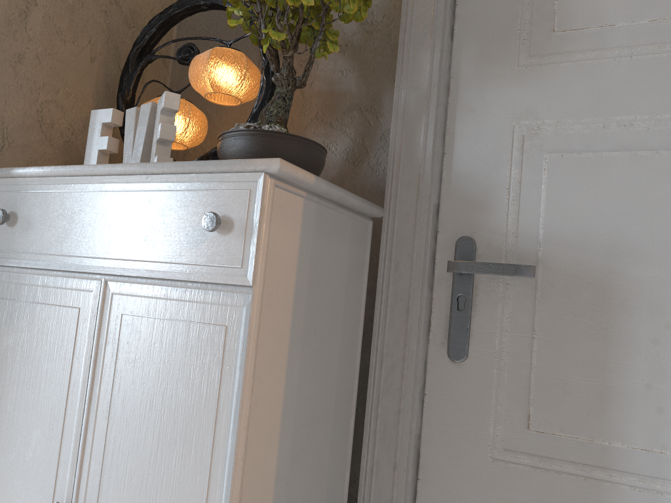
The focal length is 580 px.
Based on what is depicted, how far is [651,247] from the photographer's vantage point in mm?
938

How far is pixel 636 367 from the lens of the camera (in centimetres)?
93

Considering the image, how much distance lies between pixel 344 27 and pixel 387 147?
31 centimetres

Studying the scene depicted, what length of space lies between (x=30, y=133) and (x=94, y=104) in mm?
172

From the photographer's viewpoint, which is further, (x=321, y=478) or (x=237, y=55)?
(x=237, y=55)

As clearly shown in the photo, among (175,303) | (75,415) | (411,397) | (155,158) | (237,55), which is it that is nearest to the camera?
(175,303)

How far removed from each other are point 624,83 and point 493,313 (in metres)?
0.45

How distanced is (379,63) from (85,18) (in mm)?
648

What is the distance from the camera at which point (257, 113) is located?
1.13 metres

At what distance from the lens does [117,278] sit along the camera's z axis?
0.90 m

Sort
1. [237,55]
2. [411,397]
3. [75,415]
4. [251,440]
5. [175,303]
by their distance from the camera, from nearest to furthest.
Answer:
1. [251,440]
2. [175,303]
3. [75,415]
4. [411,397]
5. [237,55]

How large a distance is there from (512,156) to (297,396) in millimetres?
568

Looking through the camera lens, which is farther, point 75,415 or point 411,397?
point 411,397

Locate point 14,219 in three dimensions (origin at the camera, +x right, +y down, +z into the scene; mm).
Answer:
(-606, -57, 1017)

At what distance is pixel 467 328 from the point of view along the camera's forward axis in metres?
1.04

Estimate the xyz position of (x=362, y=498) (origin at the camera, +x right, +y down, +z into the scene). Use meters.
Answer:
(0.00, 0.45, 1.06)

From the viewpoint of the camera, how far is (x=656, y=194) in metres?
0.94

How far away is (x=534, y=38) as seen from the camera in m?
1.07

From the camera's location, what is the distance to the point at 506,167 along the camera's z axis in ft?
3.46

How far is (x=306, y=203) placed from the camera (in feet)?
2.89

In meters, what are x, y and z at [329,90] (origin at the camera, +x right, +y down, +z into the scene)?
(-0.07, -0.35, 1.27)

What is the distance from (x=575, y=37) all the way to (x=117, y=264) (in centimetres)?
87
